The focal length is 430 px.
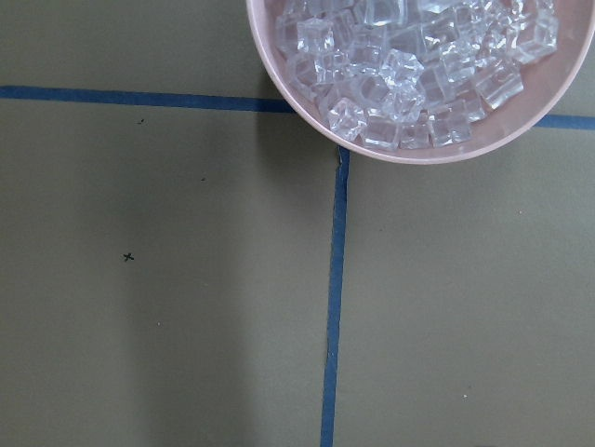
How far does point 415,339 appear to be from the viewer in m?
0.351

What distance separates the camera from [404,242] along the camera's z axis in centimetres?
34.6

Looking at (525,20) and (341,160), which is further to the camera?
(341,160)

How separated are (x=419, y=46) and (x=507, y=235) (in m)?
0.167

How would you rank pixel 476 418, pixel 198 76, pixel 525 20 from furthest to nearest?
1. pixel 476 418
2. pixel 198 76
3. pixel 525 20

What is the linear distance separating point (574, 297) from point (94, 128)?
0.409 metres

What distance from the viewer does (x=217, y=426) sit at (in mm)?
354

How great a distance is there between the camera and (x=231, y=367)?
35.1cm

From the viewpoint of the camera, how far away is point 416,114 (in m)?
0.284

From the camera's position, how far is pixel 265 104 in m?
0.337

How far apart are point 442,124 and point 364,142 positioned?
5.5 cm

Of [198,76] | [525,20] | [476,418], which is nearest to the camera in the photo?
[525,20]

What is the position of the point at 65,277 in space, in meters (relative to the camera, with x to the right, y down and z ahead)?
(-0.187, 0.044, 0.344)

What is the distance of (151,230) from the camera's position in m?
0.343

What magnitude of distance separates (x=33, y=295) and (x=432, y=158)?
321mm

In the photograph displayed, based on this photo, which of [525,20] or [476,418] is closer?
[525,20]

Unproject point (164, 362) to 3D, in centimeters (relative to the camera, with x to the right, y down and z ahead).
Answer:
(-11.0, 11.4, 35.0)

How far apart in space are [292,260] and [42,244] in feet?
0.655

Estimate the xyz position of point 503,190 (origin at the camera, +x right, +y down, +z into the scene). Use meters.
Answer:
(0.164, -0.025, 0.344)

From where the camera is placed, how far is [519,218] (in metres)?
0.346

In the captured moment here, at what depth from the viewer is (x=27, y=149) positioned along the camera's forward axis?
0.337 m

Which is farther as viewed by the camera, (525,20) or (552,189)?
(552,189)

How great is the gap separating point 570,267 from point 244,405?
28.9 cm
